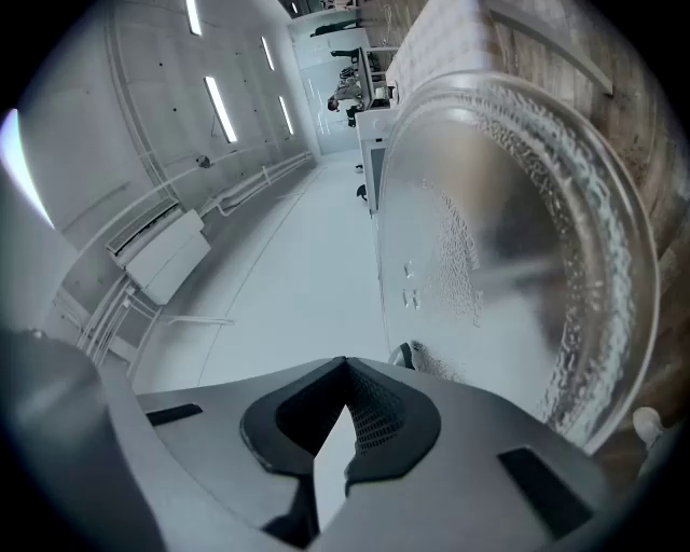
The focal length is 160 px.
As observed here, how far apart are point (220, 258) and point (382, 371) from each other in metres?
2.310

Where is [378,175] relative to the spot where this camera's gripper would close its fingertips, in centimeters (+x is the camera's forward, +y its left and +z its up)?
(49.1, -14.1, 47.7)

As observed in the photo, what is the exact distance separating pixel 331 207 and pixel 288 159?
11.269 feet

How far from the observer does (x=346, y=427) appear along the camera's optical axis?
526 millimetres

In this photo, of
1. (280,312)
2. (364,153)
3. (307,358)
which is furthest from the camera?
(280,312)

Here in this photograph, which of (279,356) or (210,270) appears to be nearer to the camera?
(279,356)

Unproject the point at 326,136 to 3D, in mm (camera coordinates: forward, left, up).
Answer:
(3953, 599, 4254)

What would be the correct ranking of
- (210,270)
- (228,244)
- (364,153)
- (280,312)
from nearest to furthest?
1. (364,153)
2. (280,312)
3. (210,270)
4. (228,244)

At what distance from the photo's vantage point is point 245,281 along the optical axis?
1.302m

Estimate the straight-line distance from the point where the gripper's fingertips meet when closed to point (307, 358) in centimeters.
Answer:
78.0

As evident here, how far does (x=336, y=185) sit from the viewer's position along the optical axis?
2578 millimetres

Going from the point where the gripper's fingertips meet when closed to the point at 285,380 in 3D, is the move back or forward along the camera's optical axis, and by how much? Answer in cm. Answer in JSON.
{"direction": "back", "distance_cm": 3.6}

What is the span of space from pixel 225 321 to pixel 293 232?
1128 millimetres

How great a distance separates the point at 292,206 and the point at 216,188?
166.7cm

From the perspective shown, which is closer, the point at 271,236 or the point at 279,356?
the point at 279,356

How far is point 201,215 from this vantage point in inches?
60.10

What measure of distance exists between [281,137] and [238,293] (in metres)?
4.896

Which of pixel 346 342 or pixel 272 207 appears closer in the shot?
pixel 346 342

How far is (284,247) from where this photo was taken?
1.545m

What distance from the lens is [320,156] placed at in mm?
4459

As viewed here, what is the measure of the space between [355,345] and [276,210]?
2.417 meters

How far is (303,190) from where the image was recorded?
112.23 inches

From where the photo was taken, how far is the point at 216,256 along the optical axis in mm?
1803

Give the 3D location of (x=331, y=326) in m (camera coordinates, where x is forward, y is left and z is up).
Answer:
(0.882, 0.081, -0.264)

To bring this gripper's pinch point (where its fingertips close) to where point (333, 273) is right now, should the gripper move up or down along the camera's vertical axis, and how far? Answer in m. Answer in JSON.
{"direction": "up", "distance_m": 0.090}

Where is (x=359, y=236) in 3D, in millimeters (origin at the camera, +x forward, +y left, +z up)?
(1424, -119, 373)

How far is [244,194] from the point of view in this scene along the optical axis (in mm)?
2136
